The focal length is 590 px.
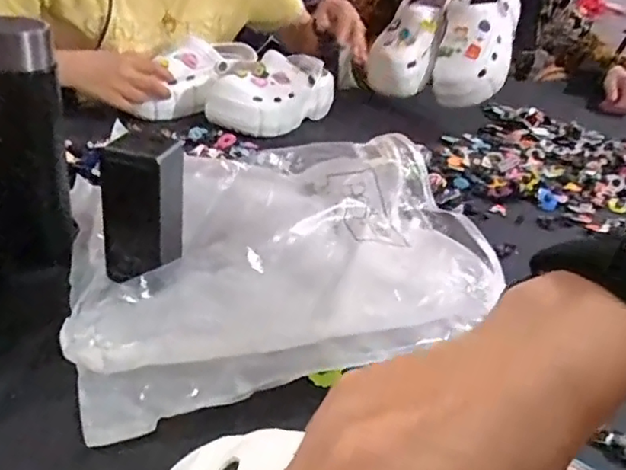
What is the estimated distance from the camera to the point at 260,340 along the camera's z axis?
443 millimetres

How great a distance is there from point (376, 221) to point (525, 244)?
0.720 ft

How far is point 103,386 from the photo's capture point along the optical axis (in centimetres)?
40.7

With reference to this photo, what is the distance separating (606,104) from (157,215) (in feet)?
3.498

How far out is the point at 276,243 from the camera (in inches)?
20.57

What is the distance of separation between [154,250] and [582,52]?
4.240 feet

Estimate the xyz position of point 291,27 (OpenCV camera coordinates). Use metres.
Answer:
(-0.040, -0.378, 1.077)

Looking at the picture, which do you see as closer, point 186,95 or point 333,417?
point 333,417

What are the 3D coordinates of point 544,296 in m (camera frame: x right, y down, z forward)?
(0.087, 0.023, 0.222)

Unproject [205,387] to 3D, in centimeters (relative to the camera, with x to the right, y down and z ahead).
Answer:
(-7.5, 10.6, 41.2)

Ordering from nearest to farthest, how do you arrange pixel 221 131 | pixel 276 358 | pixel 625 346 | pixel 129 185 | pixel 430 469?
pixel 430 469, pixel 625 346, pixel 276 358, pixel 129 185, pixel 221 131

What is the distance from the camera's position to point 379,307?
0.466m

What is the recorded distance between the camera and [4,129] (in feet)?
1.594

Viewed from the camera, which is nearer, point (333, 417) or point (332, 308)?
point (333, 417)

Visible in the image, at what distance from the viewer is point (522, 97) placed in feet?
4.464

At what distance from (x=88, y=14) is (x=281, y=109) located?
30.2 centimetres

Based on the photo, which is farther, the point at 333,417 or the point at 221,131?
the point at 221,131

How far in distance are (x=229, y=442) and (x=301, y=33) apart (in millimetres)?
915

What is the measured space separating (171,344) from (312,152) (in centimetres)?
26.2

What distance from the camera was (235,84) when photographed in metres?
0.835

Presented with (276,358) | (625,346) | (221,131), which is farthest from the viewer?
(221,131)

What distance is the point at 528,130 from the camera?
3.273ft

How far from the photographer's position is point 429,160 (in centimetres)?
82.2
